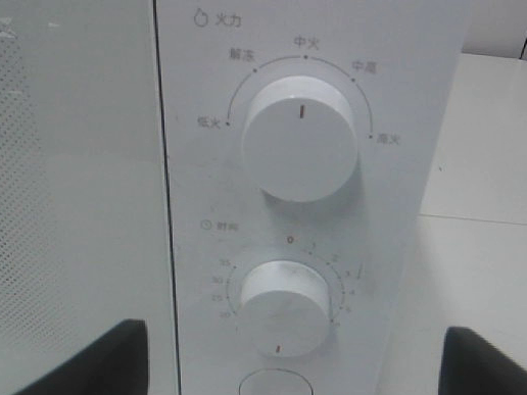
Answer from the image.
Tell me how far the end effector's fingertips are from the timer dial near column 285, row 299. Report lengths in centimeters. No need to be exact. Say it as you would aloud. seven centimetres
